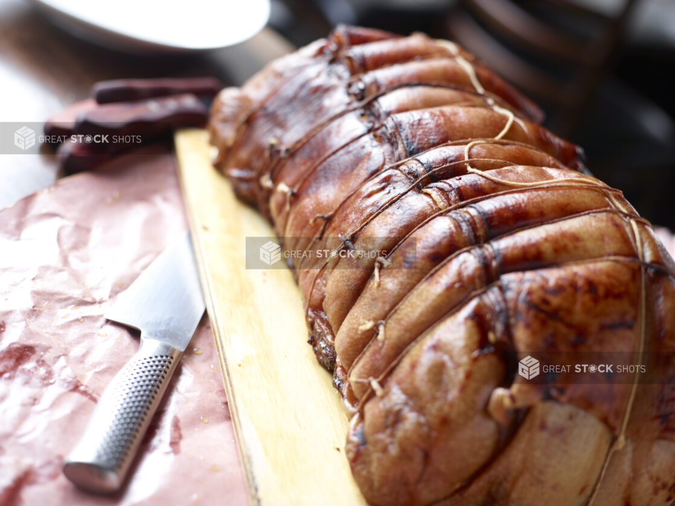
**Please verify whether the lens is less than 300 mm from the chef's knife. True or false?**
False

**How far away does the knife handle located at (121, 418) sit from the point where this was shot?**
Roughly 647 mm

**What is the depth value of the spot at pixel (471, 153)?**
Roughly 717 mm

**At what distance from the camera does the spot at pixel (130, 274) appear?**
Roughly 795 mm

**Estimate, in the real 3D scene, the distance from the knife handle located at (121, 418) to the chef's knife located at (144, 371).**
Roughly 50 mm

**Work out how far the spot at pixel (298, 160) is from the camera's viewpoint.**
Roughly 818 mm

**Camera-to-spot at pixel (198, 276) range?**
Roughly 813 mm

